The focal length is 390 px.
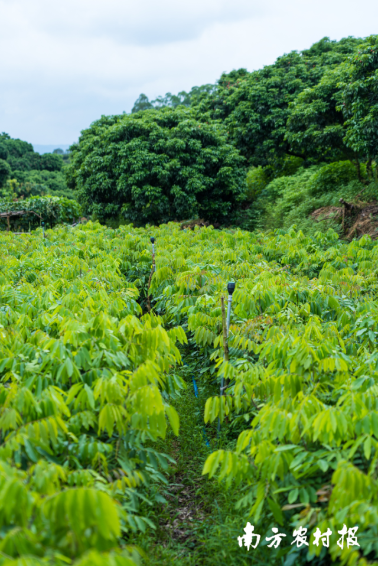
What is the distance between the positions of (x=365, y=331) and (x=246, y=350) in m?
1.05

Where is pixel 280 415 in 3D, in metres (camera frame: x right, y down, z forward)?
(0.50, 0.72, 2.15)

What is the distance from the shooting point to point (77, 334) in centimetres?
269

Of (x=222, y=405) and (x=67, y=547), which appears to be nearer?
(x=67, y=547)

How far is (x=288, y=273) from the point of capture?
5.17 m

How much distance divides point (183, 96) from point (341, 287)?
52.7 metres

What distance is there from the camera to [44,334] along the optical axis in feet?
9.79

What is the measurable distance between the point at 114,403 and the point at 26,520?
0.83 m

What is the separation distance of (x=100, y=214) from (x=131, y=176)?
235 cm

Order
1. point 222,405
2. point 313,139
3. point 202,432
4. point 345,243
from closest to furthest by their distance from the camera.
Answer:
point 222,405 < point 202,432 < point 345,243 < point 313,139

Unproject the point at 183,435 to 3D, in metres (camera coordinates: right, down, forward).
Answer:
(-0.06, 1.67, 4.32)

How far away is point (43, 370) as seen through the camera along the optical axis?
2678mm

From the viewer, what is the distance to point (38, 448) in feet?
6.63

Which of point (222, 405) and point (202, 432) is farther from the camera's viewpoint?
point (202, 432)

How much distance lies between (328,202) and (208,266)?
29.4 ft

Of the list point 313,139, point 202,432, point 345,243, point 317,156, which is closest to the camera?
point 202,432

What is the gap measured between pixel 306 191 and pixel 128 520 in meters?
13.8

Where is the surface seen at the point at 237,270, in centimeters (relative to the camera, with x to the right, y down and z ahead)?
(63, -17, 514)

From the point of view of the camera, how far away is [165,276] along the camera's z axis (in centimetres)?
543

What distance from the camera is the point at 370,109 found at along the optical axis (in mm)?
10391

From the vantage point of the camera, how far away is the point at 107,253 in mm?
6805

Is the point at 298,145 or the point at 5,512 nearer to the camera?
the point at 5,512

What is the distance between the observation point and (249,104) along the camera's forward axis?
17.4 m
